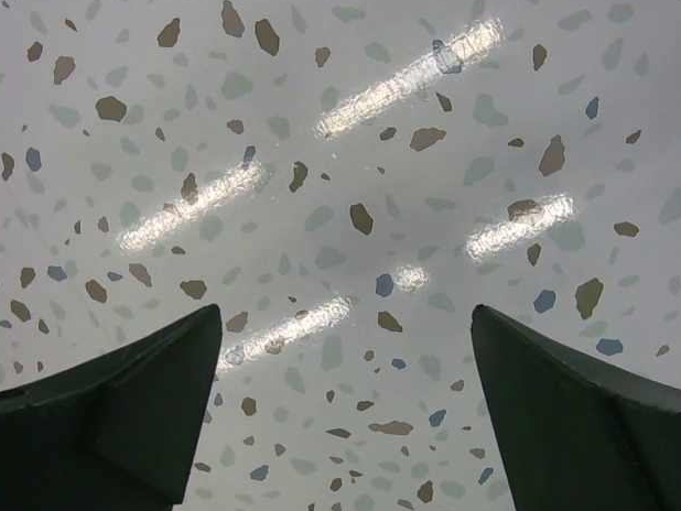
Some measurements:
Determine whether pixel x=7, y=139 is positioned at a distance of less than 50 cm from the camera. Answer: Yes
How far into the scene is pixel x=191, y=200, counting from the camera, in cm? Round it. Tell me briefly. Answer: 29 cm.
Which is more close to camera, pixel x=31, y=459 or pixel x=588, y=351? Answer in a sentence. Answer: Pixel x=31, y=459 is closer.
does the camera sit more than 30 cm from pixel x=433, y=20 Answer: No
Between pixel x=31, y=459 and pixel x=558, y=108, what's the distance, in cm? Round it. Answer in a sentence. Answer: It comes to 26 cm.
